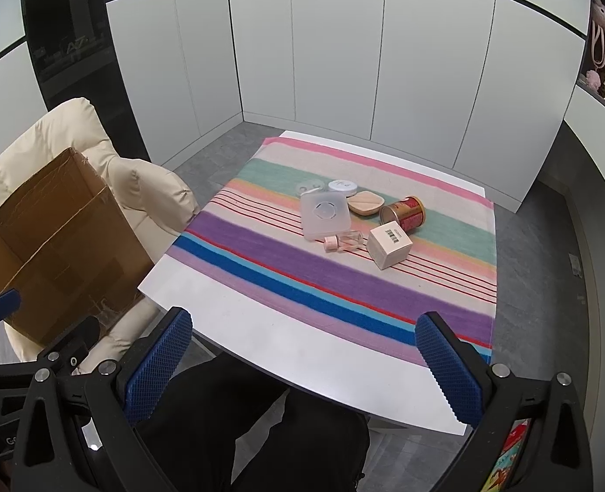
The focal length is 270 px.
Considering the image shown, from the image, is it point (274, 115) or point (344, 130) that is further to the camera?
point (274, 115)

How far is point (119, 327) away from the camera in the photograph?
39.4 centimetres

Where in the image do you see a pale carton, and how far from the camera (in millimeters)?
[389,245], 380 millimeters

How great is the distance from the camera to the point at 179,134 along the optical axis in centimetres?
127.3

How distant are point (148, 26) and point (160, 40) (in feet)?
0.346

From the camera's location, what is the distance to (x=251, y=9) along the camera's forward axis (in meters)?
1.008

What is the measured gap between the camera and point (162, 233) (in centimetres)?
52.1

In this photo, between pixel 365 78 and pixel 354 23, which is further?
pixel 365 78

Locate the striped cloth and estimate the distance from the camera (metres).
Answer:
(301, 273), 0.405 metres

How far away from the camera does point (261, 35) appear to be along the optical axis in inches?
44.25

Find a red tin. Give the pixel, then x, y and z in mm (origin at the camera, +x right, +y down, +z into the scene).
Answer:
(403, 215), at (163, -49, 409)

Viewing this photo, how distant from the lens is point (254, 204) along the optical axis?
0.499 meters

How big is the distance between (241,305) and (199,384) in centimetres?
13.7

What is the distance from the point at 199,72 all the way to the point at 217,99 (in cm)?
23.2

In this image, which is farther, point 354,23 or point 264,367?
point 354,23

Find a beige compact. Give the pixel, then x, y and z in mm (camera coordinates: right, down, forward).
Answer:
[365,204], at (112, -74, 465)

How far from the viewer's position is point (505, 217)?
108.9 centimetres

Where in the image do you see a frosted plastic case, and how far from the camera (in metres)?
(326, 215), 0.437 metres

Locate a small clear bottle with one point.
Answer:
(346, 241)

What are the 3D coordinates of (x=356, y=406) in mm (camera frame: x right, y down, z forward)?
(66, 199, 285)

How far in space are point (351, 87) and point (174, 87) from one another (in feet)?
2.975

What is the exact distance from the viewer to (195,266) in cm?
41.5

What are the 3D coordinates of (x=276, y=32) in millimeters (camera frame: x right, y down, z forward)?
(-137, -1116, 1077)
